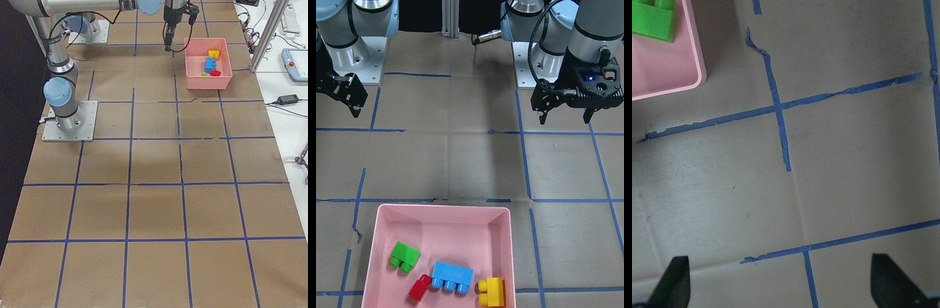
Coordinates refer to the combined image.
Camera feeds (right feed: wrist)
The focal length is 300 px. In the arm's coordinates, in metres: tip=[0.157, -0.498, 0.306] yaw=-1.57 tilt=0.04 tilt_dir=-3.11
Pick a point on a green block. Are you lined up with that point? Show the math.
Green block: pixel (649, 20)
Where the gripper would land: (765, 164)
Error right in the image: about -0.148 m
Error up in the image: about 0.203 m
Image right, in the arm's axes = (cos(yaw), sin(yaw)) = (cos(-1.57), sin(-1.57)) = (0.001, -1.000)
Image up, in the arm's axes = (-sin(yaw), cos(yaw)) = (1.000, 0.001)
Move = error right * image right + error up * image up = -0.148 * (0.001, -1.000) + 0.203 * (1.000, 0.001) = (0.203, 0.148) m
Goal = tip + move = (0.157, -0.498) + (0.203, 0.148) = (0.360, -0.350) m
Distance to move = sqrt(0.203^2 + 0.148^2) = 0.251 m
Lined up (within 0.02 m)? 0.251 >= 0.02, so no
